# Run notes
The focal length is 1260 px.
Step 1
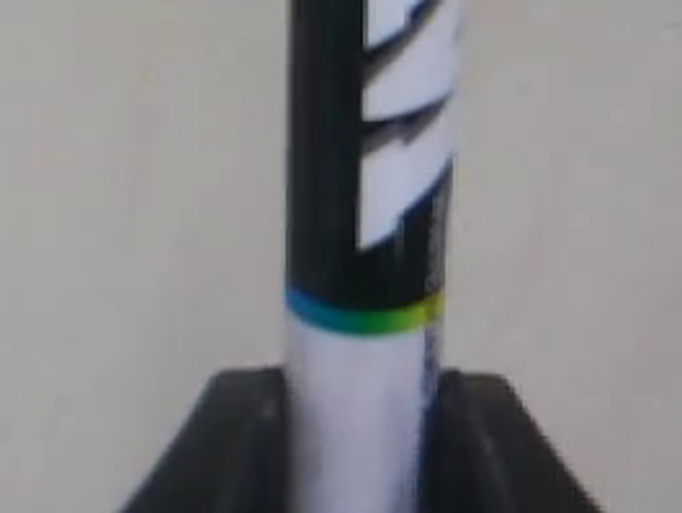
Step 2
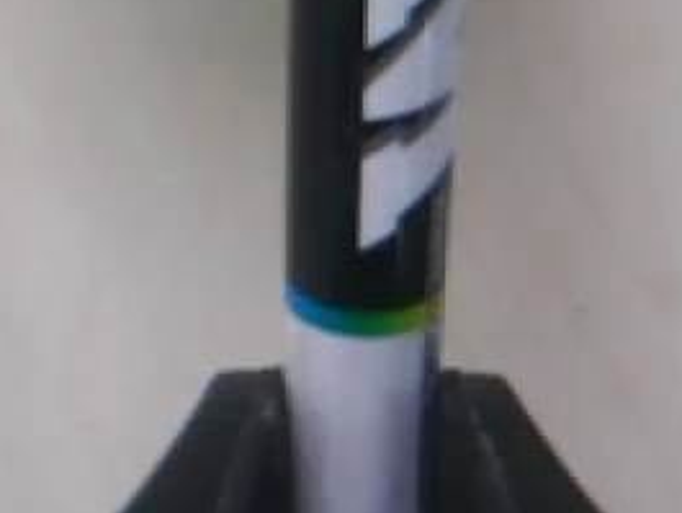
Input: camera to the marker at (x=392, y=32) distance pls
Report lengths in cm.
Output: 9.1 centimetres.
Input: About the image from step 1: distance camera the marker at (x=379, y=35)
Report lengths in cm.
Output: 9.3 centimetres.
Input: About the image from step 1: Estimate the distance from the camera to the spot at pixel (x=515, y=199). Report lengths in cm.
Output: 19.6 centimetres.
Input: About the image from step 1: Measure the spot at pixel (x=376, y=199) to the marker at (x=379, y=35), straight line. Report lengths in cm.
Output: 1.3 centimetres.
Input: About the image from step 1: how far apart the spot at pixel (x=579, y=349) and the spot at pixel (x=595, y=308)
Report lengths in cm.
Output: 0.9 centimetres.
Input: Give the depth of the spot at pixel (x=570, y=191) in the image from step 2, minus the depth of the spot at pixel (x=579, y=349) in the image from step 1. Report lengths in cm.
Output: -4.8 centimetres.
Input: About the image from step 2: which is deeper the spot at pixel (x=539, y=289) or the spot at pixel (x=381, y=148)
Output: The spot at pixel (x=539, y=289).
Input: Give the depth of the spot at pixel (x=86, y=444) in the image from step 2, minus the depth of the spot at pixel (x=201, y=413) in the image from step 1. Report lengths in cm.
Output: 8.0 centimetres.
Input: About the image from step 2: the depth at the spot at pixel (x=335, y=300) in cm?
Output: 10.1 centimetres.
